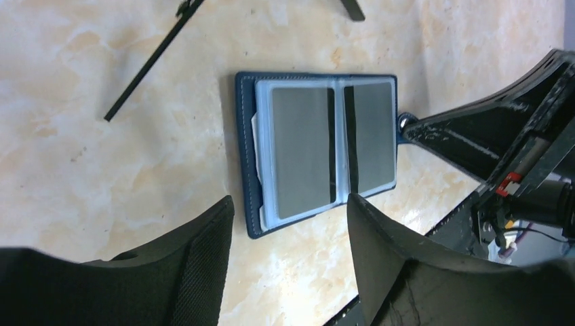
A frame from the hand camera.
Input: width of the card holder at (310, 115)? Report lengths in cm. No need to be exact. Return JSON.
Output: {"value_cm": 10}
Input: How much distance separates the camera from the card holder at (310, 115)? Report lengths in cm. No need to be exact. Return JSON.
Output: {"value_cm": 20}
